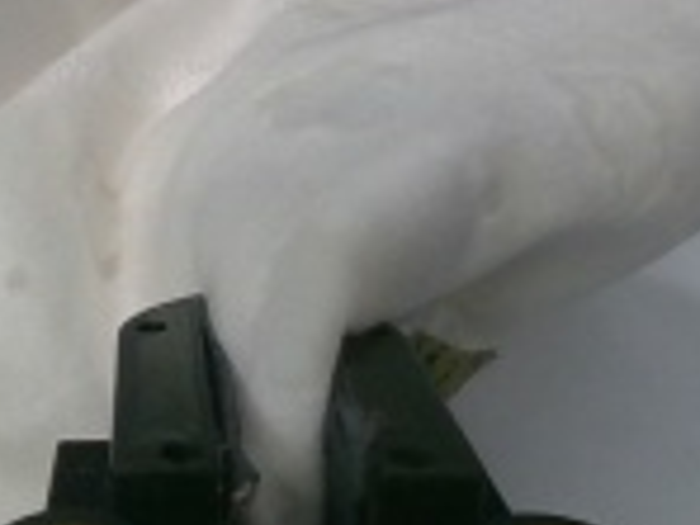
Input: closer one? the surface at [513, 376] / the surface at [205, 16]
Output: The surface at [205, 16]
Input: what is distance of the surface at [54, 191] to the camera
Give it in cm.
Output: 10.7 centimetres
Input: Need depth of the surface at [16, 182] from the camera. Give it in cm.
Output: 10.7 centimetres
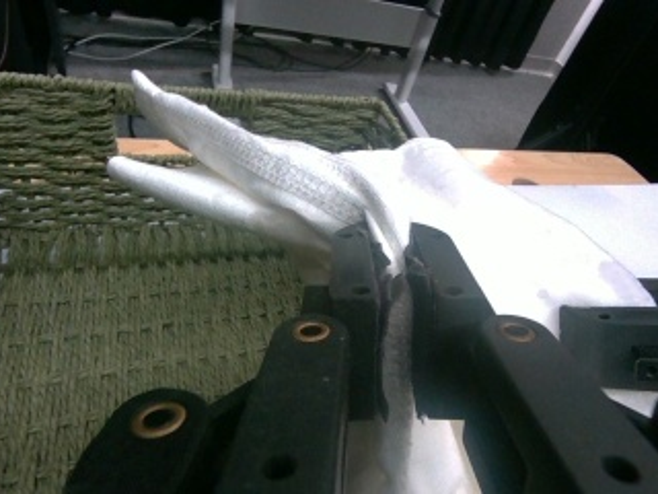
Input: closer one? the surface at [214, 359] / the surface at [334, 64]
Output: The surface at [214, 359]
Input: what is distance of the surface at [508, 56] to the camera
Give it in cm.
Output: 245.6 centimetres
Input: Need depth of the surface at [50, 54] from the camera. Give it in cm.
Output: 136.2 centimetres
